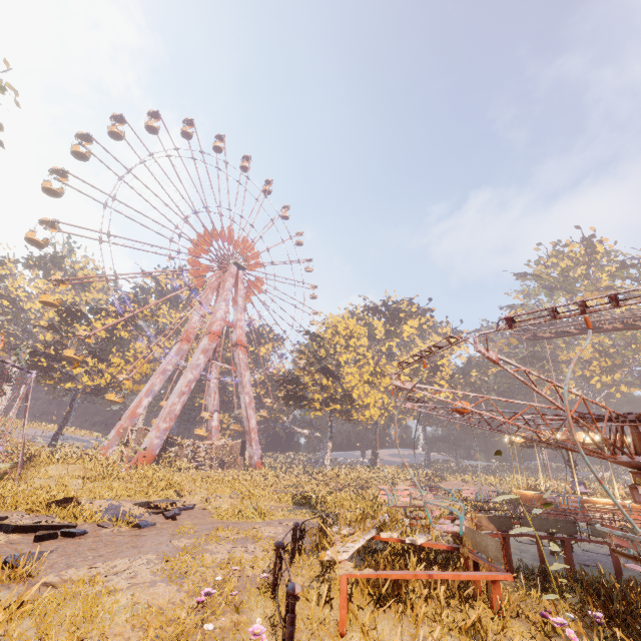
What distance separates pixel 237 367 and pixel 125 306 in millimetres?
18775

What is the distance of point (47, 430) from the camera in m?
62.5

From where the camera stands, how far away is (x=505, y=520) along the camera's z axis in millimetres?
8594

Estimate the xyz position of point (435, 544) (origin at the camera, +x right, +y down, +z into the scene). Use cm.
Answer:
(234, 456, 653)

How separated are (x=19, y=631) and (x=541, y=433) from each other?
8.84m

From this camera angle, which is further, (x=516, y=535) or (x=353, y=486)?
(x=353, y=486)

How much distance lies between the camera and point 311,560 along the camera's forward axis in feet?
23.4

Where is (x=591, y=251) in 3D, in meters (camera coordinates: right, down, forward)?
(48.34, -12.24, 57.19)

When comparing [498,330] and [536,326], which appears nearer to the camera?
[498,330]

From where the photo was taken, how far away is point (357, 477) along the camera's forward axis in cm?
3769

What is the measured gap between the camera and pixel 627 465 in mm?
6344

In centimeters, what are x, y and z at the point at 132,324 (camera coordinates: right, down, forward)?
(-2565, 48, 4378)

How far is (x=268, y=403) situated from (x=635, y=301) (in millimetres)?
49326

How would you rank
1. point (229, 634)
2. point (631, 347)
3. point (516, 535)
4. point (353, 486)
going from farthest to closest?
point (631, 347)
point (353, 486)
point (516, 535)
point (229, 634)

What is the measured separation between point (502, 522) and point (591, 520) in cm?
1668

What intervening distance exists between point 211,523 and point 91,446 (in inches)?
1840

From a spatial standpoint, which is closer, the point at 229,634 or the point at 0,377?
the point at 229,634

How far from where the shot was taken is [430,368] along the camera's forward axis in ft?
174

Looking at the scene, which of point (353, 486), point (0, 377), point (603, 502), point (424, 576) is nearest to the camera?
point (424, 576)

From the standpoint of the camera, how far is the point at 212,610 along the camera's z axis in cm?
440

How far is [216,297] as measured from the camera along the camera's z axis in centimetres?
4434

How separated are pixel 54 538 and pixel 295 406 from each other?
98.6 feet

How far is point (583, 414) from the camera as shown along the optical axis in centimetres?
673
